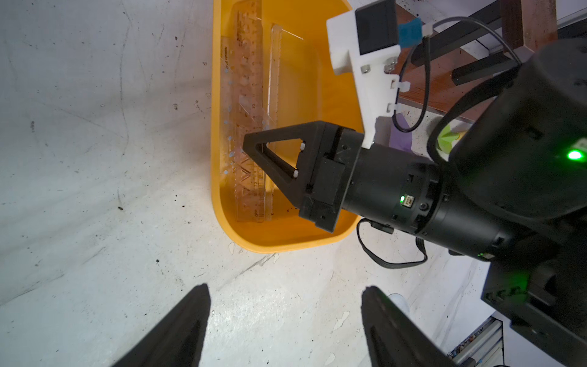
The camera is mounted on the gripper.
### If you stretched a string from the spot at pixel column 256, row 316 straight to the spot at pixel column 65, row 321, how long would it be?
15.9 centimetres

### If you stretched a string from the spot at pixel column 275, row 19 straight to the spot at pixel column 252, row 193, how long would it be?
19.1 centimetres

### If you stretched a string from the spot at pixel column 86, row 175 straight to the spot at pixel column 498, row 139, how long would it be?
27.0 centimetres

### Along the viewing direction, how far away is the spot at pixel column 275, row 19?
24.1 centimetres

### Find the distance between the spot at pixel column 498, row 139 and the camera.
9.7 centimetres

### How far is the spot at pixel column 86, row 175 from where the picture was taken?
16.5 centimetres

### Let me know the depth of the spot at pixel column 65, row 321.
15.6 centimetres

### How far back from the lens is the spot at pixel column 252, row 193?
22.7 centimetres

